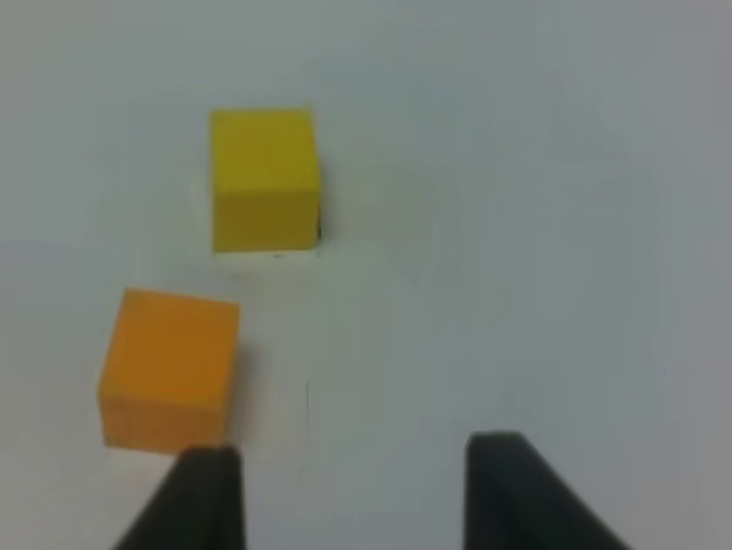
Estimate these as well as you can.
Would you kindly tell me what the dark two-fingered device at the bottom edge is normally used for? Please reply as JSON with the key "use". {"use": "grasping and holding objects"}
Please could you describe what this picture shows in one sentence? Two blocks, one yellow and one orange, sit on a plain pale grey surface, with the blurry dark tips of a gripper at the bottom edge.
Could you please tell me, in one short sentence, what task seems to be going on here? A gripper seems to be getting ready to pick up or move a block.
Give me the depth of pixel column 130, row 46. 48.9cm
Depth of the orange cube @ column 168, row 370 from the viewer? 35.2cm
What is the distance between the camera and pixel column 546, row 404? 39.9cm
